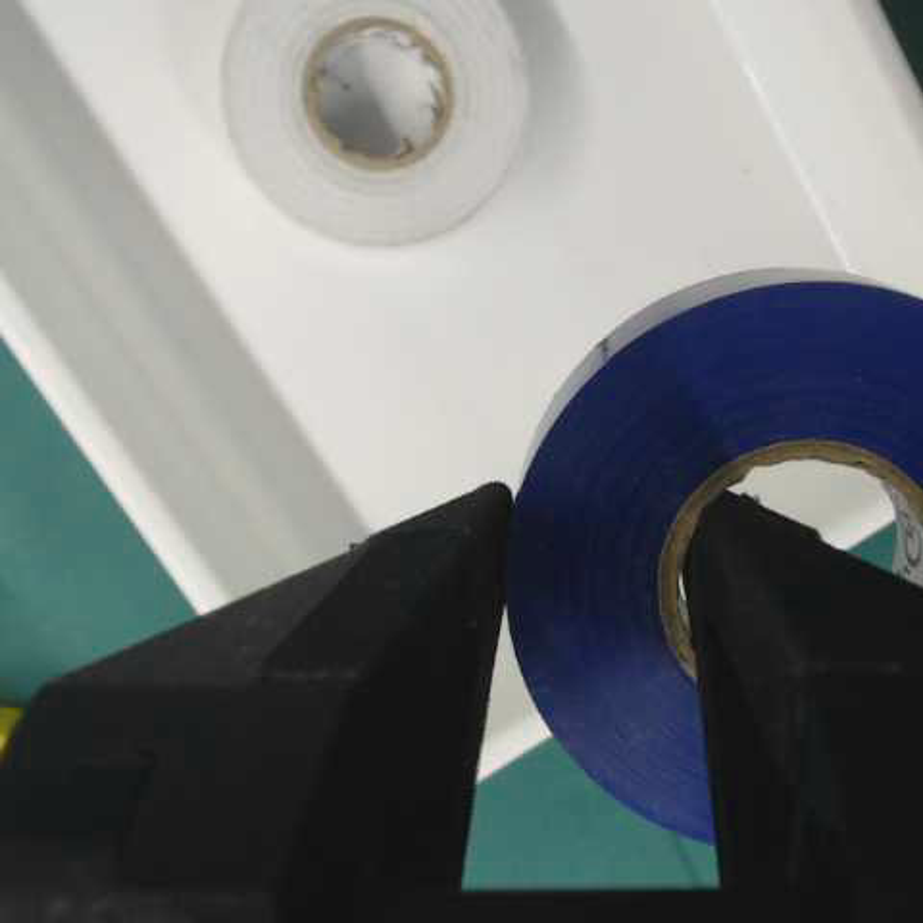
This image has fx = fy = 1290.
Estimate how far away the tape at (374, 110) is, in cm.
34.2
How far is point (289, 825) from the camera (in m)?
0.086
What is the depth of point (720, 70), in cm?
36.5
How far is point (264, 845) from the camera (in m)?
0.085
